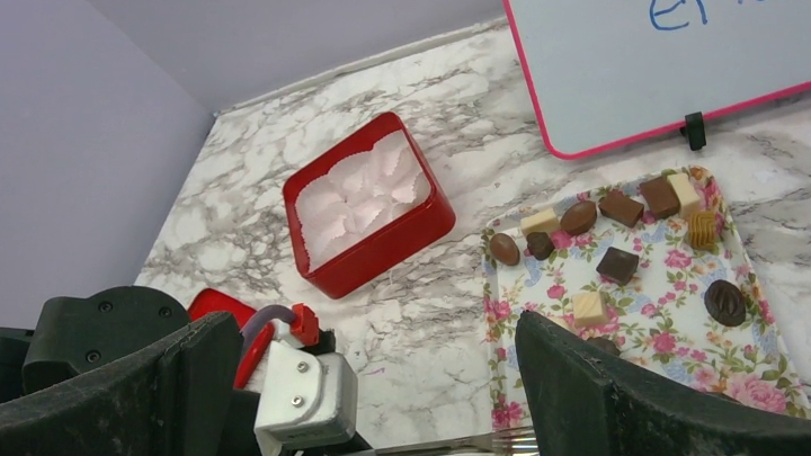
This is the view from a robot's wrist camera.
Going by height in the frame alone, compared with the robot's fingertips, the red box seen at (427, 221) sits higher.
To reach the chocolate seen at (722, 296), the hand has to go right.
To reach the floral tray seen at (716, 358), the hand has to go right.
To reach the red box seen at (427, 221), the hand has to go right.
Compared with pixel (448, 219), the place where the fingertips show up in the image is lower.
